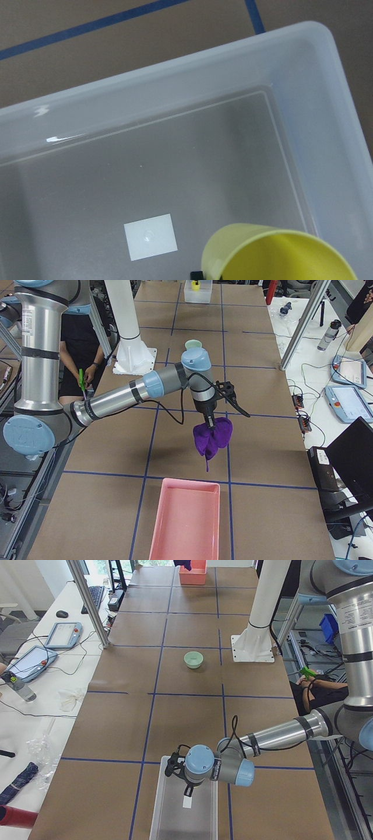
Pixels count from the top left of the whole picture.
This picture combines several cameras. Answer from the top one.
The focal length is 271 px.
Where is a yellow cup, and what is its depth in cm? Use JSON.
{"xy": [280, 253], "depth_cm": 20.6}
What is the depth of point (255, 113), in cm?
26.5
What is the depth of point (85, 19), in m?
0.277
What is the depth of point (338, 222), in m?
0.220
